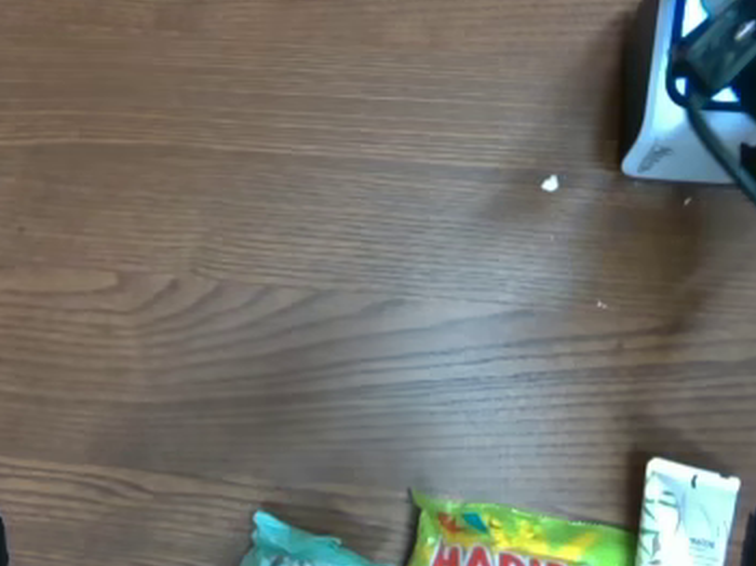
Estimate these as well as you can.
* **the white tube offset from gripper (L/R) (inches; positive means right):** 7
* **remaining fingertip advance to the white tube (inches):** 9
